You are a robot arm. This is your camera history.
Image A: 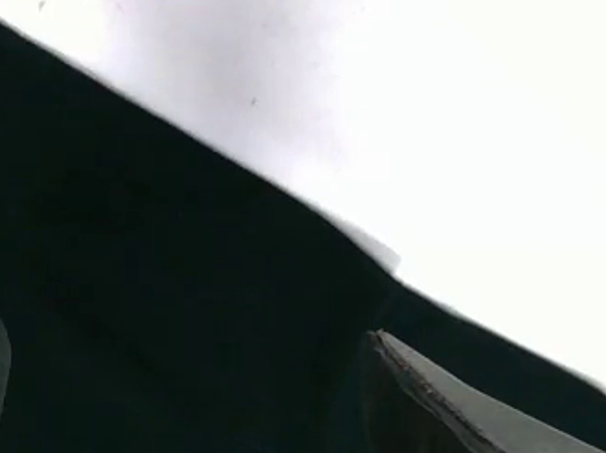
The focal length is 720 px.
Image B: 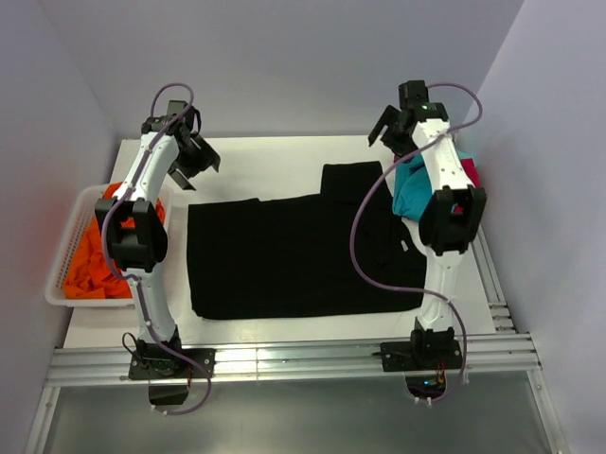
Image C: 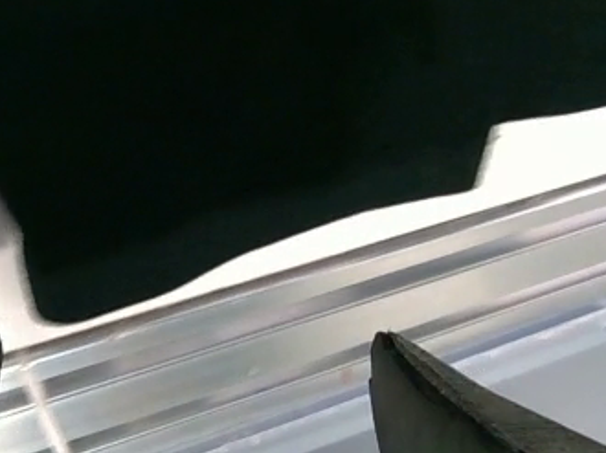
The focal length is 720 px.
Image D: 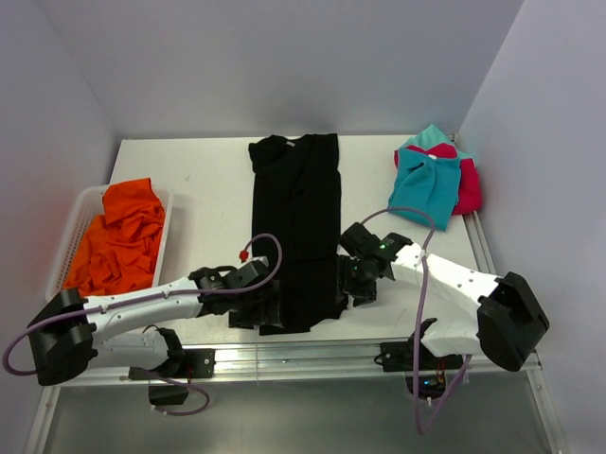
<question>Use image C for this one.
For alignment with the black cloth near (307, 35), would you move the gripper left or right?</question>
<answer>Right.</answer>
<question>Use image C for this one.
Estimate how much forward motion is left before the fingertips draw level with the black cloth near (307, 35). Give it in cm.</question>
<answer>5.5 centimeters.</answer>
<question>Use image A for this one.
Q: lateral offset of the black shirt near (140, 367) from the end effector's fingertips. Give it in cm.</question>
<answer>2.6 centimeters to the left.</answer>
